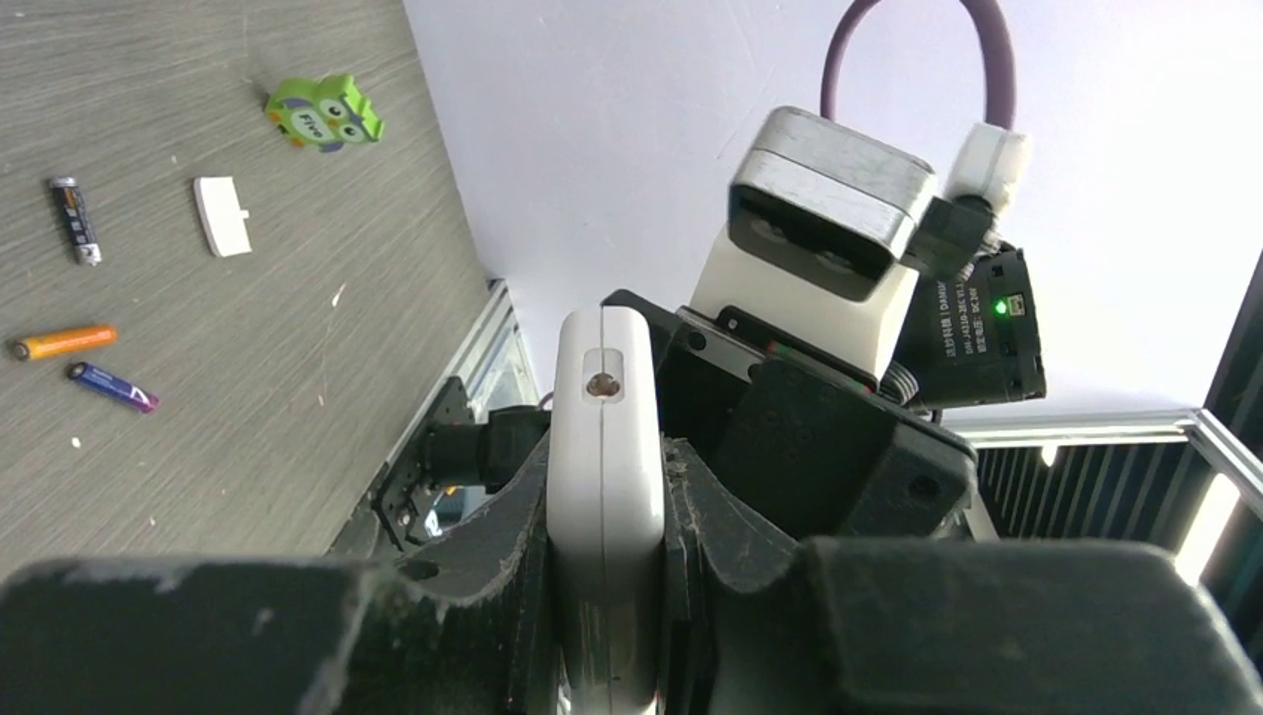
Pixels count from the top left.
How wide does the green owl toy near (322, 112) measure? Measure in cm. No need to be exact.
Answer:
8 cm
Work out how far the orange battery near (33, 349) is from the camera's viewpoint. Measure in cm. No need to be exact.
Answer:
29 cm
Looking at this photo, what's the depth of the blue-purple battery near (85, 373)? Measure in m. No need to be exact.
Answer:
0.32 m
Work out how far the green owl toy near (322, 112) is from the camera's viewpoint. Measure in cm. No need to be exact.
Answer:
46 cm
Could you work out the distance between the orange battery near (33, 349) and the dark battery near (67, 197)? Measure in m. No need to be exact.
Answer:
0.08 m
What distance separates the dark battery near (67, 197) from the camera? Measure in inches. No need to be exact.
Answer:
12 in
